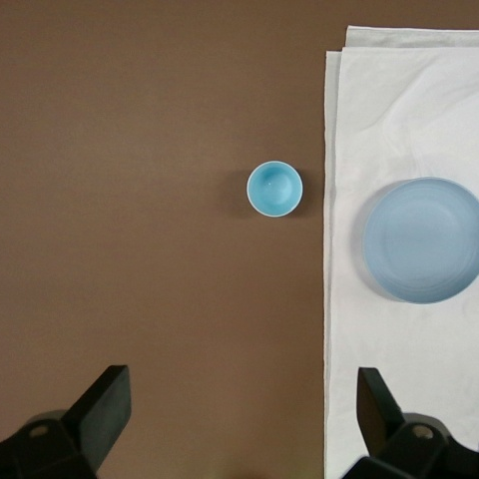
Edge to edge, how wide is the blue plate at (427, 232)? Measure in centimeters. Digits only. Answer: 20
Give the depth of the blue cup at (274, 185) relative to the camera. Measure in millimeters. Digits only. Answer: 603
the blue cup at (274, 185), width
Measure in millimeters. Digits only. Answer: 82
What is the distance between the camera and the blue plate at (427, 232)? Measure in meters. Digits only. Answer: 0.61
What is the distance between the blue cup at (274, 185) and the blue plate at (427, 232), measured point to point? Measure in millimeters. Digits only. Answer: 253
